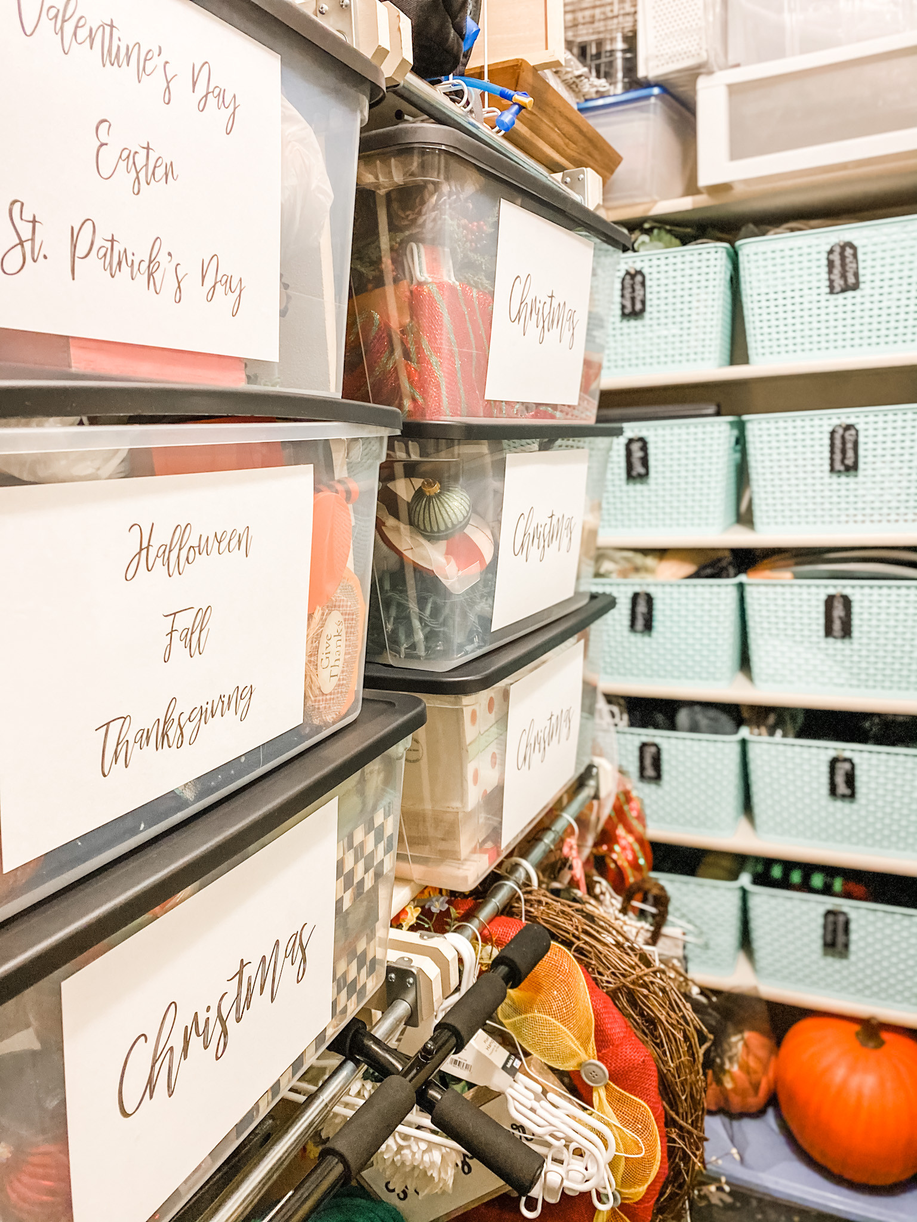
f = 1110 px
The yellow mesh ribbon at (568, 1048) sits 50 in from the camera.
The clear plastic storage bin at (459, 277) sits 43 in from the camera.
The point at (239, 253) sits 32 in from the camera.
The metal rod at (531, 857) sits 56 in from the camera.
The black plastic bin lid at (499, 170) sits 43 in from the camera.
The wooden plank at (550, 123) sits 57 in from the camera.
